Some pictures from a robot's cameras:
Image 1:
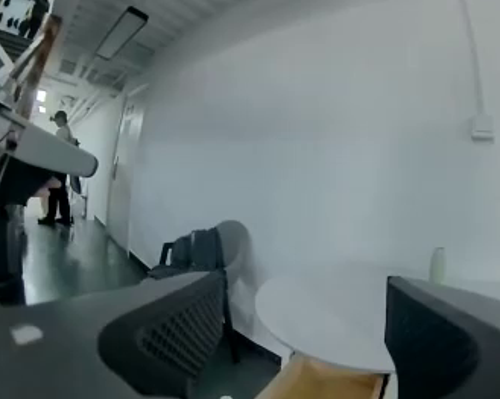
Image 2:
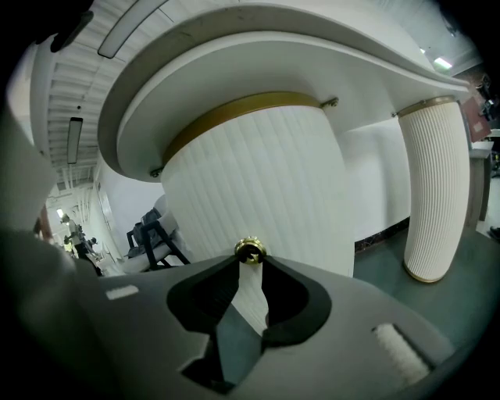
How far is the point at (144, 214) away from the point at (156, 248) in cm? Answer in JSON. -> {"answer_cm": 59}
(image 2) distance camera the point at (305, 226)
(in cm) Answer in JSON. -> {"answer_cm": 10}
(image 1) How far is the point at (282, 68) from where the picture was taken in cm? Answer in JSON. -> {"answer_cm": 118}
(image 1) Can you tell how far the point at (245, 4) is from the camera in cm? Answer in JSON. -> {"answer_cm": 147}
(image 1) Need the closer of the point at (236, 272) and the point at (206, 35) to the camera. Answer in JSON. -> {"answer": "point at (236, 272)"}
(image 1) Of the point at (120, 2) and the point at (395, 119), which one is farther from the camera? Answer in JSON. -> {"answer": "point at (120, 2)"}
